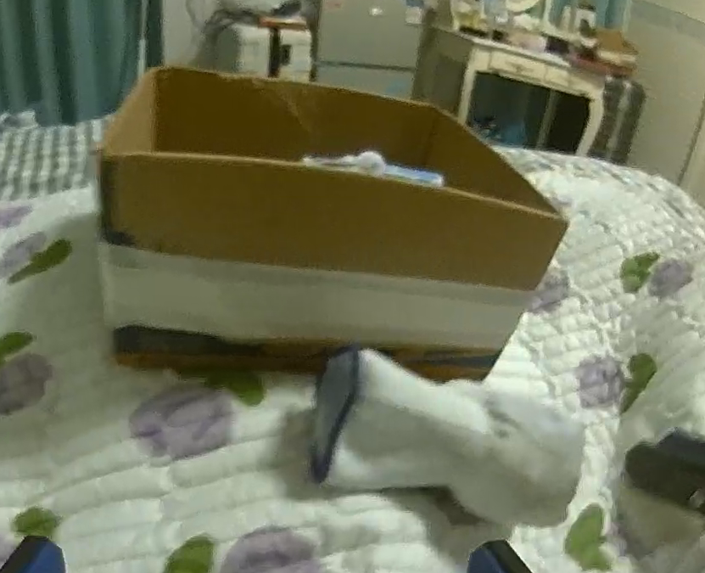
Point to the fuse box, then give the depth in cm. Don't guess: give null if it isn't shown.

null

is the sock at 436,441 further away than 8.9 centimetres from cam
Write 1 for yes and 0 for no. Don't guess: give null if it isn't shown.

1

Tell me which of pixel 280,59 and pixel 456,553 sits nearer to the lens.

pixel 456,553

